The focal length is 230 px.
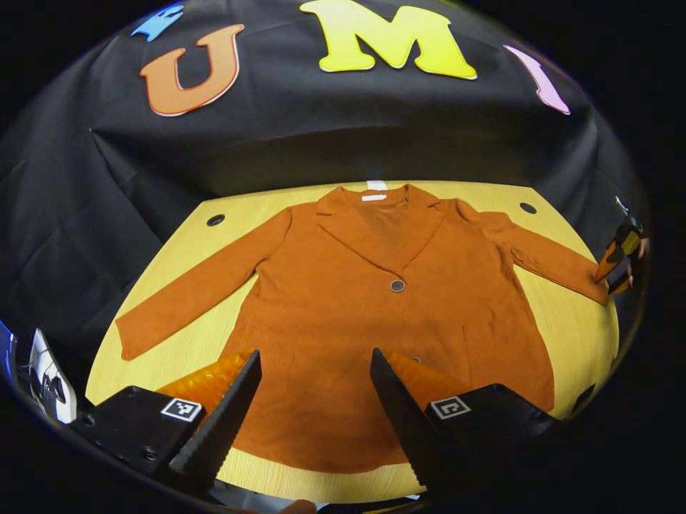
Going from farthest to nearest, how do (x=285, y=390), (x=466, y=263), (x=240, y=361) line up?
(x=466, y=263) > (x=285, y=390) > (x=240, y=361)

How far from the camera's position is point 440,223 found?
392 mm

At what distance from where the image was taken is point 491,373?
186mm

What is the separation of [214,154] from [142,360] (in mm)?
540

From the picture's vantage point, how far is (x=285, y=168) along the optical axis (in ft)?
1.679

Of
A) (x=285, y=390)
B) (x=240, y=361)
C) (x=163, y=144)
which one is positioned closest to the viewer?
(x=240, y=361)

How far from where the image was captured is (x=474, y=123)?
1.232ft

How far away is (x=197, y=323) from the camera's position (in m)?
0.291

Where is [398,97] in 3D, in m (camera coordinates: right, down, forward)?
(0.125, -0.366, 0.346)

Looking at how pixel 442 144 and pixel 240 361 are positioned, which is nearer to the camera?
pixel 240 361

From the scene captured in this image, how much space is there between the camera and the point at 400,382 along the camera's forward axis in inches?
3.82

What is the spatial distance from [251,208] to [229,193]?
0.132 m

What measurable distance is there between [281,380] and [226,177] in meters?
0.568

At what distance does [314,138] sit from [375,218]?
0.784 feet

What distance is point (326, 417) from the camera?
0.182 m

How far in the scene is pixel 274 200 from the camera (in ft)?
1.798

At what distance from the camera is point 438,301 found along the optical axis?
10.79 inches

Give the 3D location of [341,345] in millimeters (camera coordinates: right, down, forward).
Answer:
(1, 119, 251)

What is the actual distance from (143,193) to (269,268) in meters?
0.599

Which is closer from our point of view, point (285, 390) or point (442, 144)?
point (285, 390)

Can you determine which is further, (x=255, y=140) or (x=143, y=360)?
(x=255, y=140)

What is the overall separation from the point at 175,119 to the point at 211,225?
0.345m

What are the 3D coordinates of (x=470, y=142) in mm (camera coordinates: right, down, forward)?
(316, -310, 421)
